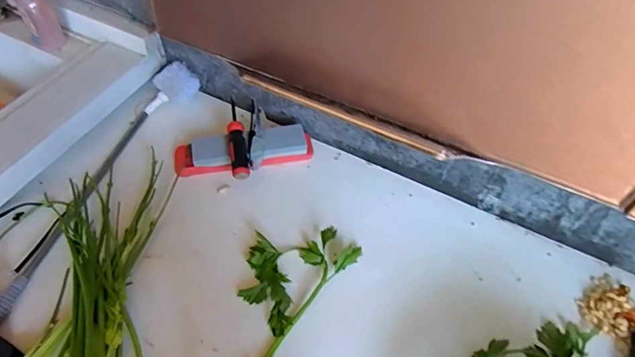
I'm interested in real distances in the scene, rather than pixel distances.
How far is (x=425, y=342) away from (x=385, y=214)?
0.665ft

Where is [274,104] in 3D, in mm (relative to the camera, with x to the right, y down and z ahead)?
(-83, -138, 842)

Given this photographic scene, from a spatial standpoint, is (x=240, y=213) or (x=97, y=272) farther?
(x=240, y=213)

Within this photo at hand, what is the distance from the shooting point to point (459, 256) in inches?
28.45

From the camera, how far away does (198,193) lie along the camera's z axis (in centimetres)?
74.2

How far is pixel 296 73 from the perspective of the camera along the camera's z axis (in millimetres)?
312

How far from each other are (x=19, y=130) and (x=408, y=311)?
2.240 feet

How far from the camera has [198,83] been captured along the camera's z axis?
2.890 ft

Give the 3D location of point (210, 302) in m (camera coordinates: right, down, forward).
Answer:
(-0.156, 0.179, 0.642)

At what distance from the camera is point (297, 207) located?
0.75 meters

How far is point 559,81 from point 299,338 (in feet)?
1.93

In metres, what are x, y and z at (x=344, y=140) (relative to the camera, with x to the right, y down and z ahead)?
(0.043, -0.066, 0.814)

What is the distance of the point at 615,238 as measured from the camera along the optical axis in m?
0.70

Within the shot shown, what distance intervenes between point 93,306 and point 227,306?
0.18 metres

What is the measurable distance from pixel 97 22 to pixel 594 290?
3.240 feet

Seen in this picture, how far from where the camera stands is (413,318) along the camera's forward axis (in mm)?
656

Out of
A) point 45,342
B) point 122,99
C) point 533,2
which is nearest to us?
point 45,342

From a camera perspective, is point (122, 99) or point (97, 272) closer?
point (97, 272)

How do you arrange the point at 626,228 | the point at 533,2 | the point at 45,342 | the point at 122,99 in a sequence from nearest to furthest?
the point at 45,342
the point at 626,228
the point at 533,2
the point at 122,99

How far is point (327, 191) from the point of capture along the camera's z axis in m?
0.78

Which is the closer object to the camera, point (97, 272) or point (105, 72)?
point (97, 272)

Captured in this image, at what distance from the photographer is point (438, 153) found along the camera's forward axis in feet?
0.90

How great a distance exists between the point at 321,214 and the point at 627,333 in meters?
0.43
